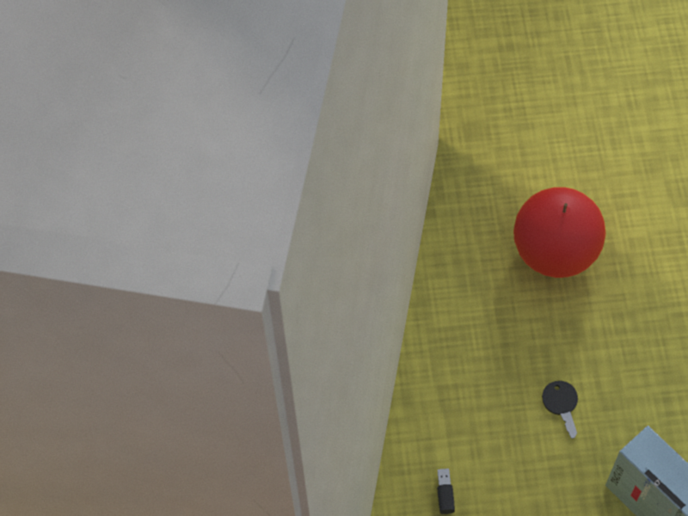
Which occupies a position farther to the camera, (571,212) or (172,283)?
(571,212)

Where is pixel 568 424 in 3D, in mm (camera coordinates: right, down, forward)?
(163, 121, 1048)

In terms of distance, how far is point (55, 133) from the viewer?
44.2 cm

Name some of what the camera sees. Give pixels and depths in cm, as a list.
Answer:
- key (562,402): 105.5 cm

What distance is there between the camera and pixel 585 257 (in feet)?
3.494

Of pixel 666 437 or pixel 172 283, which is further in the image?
pixel 666 437

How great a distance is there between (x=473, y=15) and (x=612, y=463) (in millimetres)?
409

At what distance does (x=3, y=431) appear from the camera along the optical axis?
55.0cm

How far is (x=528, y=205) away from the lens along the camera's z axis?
107.6 cm

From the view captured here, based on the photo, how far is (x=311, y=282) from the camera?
1.598 feet

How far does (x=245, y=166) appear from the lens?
1.428ft

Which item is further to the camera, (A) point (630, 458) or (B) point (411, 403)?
(B) point (411, 403)

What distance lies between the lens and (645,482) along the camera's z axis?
964mm

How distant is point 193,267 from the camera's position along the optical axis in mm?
419

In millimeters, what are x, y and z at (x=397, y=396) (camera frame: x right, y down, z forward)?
(40, 102, 1064)

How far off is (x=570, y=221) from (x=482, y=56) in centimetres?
21.0

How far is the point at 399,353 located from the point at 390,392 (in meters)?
0.051

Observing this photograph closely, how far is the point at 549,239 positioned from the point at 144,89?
64.6 centimetres
